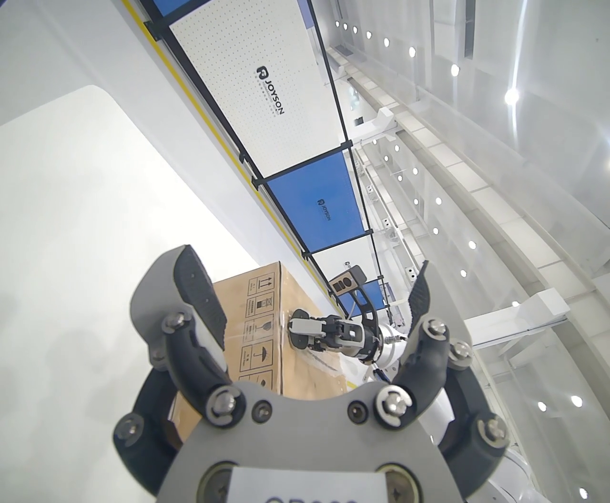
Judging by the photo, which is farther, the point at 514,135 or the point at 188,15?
the point at 514,135

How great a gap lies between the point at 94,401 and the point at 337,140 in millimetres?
2468

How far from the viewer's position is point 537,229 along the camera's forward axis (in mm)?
4381

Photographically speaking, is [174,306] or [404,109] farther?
[404,109]

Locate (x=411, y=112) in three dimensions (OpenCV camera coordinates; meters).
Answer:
(3.027, -4.139, 6.532)

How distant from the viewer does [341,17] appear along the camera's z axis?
7056 millimetres

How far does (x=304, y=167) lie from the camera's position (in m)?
2.469

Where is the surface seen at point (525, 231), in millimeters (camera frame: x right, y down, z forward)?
(4510, -447, 4503)

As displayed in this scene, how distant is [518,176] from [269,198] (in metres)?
5.189

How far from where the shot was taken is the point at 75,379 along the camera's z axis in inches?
8.17

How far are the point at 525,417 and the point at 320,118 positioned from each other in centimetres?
785.4

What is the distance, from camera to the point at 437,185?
6.293 m

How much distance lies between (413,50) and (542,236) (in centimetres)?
554.6

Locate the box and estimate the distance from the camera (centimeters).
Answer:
[257,305], 34.8 centimeters

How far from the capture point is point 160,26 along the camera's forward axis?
1.540m

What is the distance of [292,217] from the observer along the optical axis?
2.954 metres

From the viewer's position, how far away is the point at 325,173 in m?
2.521

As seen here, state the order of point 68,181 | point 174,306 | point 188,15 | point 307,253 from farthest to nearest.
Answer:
point 307,253, point 188,15, point 68,181, point 174,306
